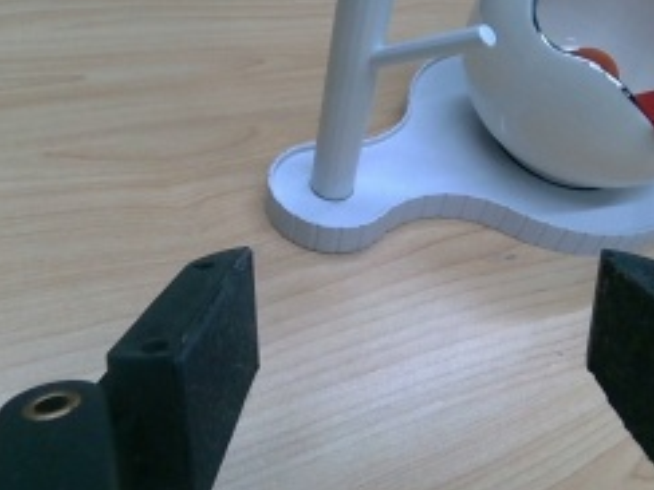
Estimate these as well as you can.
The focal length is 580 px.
Query: Can you tell how far the surface at (167, 226) is from the camera? Give it in centimetres.
Result: Maybe 25.6 cm.
Query: Can you tell how far the surface at (231, 389) is from the camera? Give it in centimetres.
Result: Maybe 8.9 cm.
Query: Can you tell how far the surface at (430, 202) is from the camera? Give it in centimetres.
Result: Maybe 27.5 cm.
Query: Can you tell how far the surface at (269, 448) is from the camera? Give it in centimetres.
Result: Maybe 19.8 cm.
Query: Can you tell how far the surface at (515, 362) is from the camera? Give it in centimetres.
Result: Maybe 23.5 cm.
Query: Can you tell how far the surface at (210, 445) is from the camera? Give it in centimetres.
Result: Maybe 8.0 cm.
